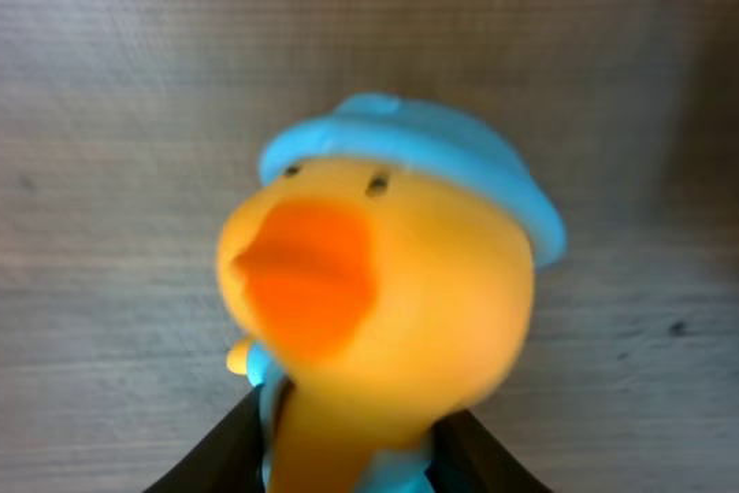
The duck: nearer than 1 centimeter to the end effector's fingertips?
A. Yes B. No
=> B. No
